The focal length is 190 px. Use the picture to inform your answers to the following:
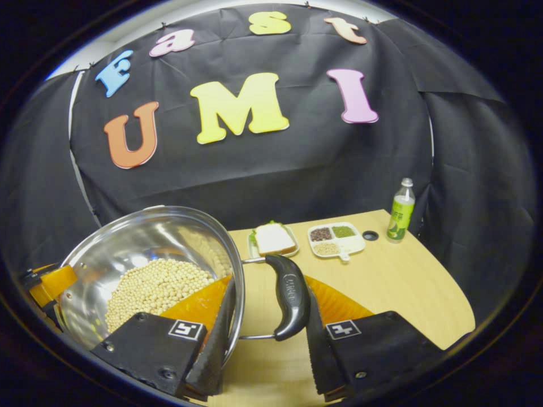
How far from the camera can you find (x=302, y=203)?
0.74 meters

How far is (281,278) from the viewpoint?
0.12 m

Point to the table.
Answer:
[399, 288]

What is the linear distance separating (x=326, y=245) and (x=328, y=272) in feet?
0.34

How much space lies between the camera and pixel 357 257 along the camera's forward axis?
0.44 meters

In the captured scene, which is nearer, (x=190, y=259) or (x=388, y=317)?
(x=388, y=317)

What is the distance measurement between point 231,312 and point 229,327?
0.043ft

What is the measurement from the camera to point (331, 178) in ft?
2.34

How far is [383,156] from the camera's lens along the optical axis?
2.243 ft

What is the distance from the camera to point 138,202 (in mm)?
664

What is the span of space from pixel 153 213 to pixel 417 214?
114.8cm

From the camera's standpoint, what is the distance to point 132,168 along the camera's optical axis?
1.988ft

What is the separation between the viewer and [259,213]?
746mm

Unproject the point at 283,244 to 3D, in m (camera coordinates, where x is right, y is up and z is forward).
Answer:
(0.035, -0.131, 0.501)

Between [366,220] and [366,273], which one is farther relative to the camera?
[366,220]

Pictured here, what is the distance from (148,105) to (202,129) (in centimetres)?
30.6

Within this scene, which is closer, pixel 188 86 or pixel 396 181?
pixel 188 86

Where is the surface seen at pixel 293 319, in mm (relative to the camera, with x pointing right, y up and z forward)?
(13, -76, 85)
